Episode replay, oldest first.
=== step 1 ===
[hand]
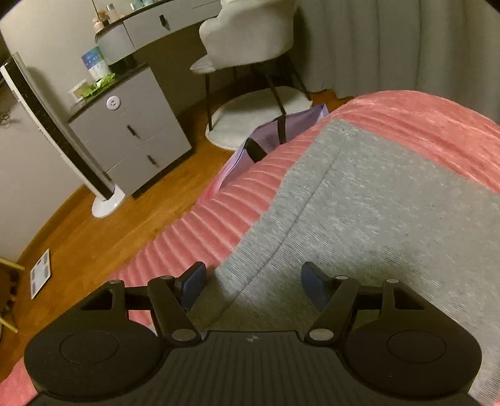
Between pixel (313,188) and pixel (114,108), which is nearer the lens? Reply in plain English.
Pixel (313,188) is closest.
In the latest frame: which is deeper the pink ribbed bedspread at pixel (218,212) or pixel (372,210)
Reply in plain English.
The farther one is the pink ribbed bedspread at pixel (218,212).
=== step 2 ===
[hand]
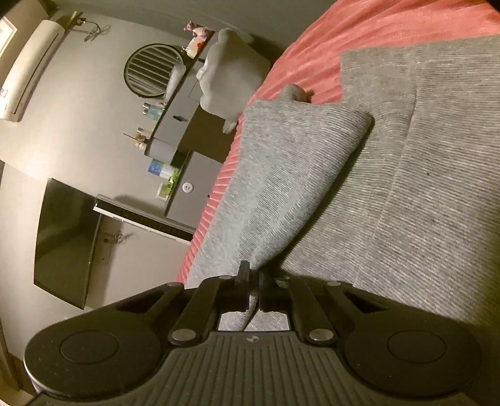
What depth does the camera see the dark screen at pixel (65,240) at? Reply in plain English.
Roughly 142.3 cm.
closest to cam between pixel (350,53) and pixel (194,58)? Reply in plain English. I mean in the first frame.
I'd say pixel (350,53).
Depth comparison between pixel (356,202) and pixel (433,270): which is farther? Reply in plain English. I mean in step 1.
Pixel (356,202), by depth.
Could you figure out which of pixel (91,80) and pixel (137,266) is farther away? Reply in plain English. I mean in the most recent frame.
My answer is pixel (137,266).
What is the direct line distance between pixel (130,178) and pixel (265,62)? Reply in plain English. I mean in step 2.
Somewhere around 120.4 cm.
